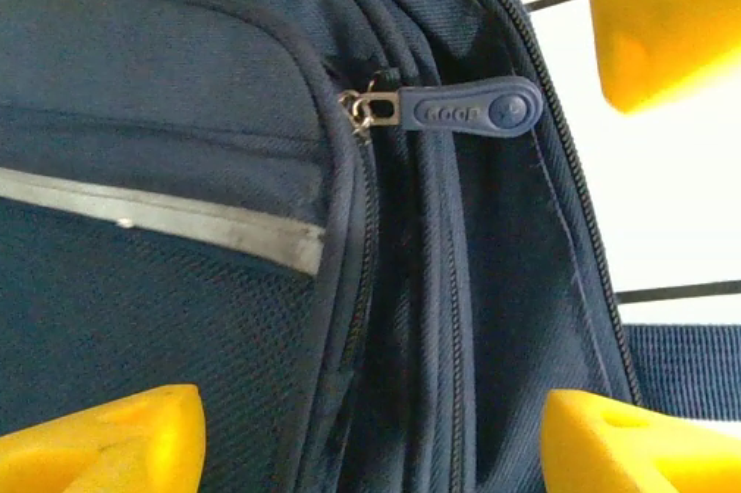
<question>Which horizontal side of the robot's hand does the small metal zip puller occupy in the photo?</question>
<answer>Right</answer>
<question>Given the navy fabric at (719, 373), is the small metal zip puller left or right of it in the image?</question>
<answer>Left</answer>
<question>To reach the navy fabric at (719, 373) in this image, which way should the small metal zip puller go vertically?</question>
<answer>Down</answer>
